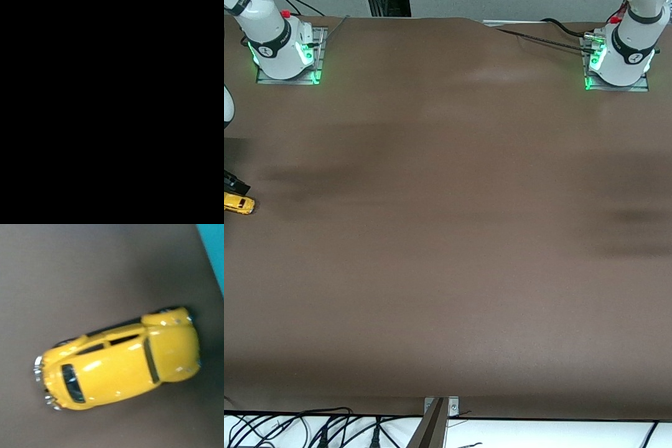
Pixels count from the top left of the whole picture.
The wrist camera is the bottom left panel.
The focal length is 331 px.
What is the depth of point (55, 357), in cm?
20.7
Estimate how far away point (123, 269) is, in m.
0.212
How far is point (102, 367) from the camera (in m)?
0.197
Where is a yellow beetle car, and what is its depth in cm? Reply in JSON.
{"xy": [118, 369], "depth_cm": 19.8}
